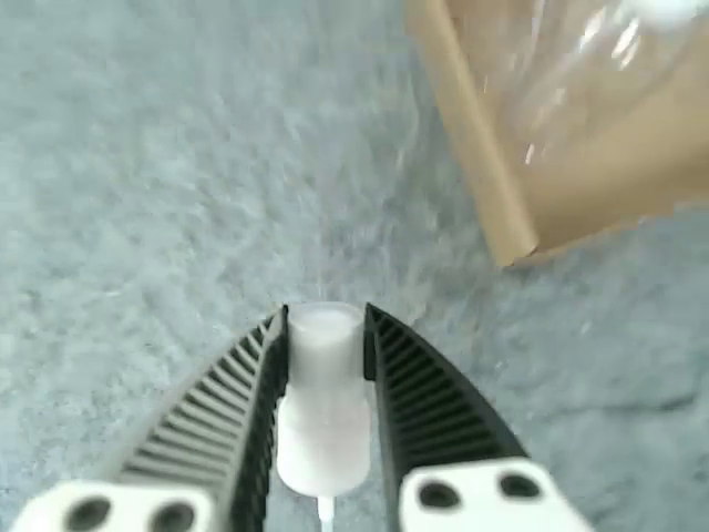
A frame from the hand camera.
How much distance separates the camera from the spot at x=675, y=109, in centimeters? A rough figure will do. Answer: 22 centimeters.
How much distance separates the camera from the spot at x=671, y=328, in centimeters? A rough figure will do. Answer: 21 centimeters.
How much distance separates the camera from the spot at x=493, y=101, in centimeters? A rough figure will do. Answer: 22 centimeters.
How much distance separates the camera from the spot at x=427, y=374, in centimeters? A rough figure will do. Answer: 11 centimeters.
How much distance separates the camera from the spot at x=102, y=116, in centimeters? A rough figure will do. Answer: 24 centimeters.
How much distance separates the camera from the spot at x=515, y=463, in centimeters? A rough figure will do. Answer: 8 centimeters.
